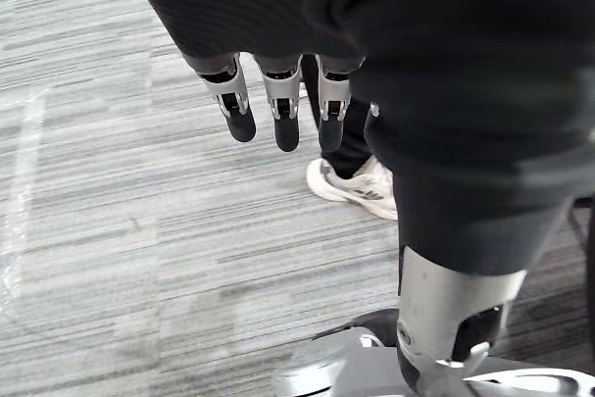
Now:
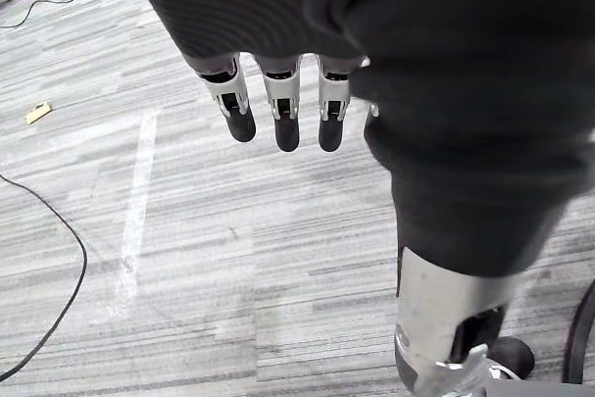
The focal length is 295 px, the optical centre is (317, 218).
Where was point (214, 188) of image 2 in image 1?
[113, 176]
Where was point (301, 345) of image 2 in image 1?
[207, 332]
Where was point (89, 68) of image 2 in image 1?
out of view
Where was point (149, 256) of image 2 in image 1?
[36, 251]
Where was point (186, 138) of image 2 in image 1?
[81, 121]
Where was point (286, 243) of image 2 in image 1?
[194, 232]
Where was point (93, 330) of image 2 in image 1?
out of view
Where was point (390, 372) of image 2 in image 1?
[293, 347]
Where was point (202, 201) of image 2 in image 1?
[99, 190]
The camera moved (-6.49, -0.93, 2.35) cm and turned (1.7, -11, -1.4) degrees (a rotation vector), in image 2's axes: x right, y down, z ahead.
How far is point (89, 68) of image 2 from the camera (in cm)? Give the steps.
Match in image 1: out of view, so can't triangulate
Depth by eye ≈ 95.2 cm
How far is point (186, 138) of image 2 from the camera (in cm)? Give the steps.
Match in image 1: (81, 121)
Lens distortion: small
With the camera's turn undone = (81, 121) rotated by (-1.7, 11, 1.4) degrees = (166, 137)
Disparity in x = 166 - 186 = -20 px
Pixels from centre = 166 - 317 = -151 px
Depth = (focal length × move right - pixels from centre × move ahead) / disparity = (295 × (-6.49) - (-151) × 2.35) / (-20) = (-1914.55 - (-354.85)) / (-20) = -1559.7 / (-20) = 78.0 cm
